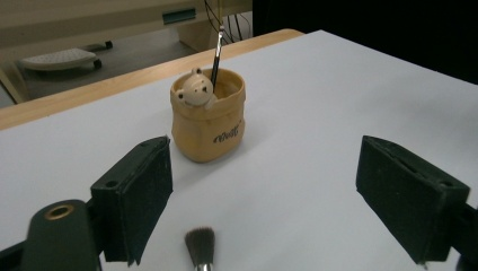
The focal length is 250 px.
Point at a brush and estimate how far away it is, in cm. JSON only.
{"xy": [200, 238], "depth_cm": 19.7}
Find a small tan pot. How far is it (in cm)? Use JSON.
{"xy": [207, 129], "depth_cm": 24.4}
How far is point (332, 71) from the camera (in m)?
0.450
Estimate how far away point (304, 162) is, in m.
0.281
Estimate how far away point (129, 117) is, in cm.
33.3
